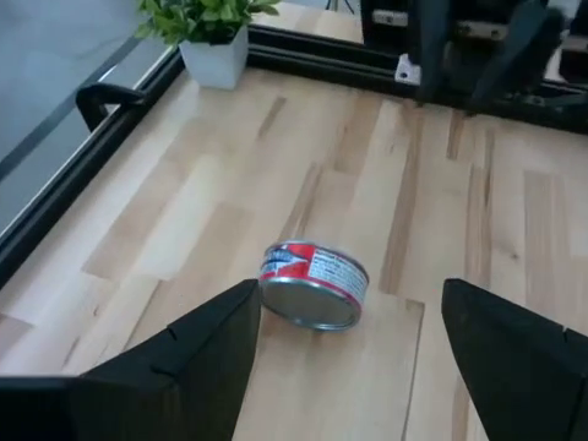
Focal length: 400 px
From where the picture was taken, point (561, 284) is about 351 mm away.
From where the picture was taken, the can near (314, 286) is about 269 mm away.
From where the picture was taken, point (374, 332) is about 330 mm away.
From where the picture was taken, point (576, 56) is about 259 mm away.
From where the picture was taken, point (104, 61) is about 2090 mm away.
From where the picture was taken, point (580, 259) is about 366 mm away.
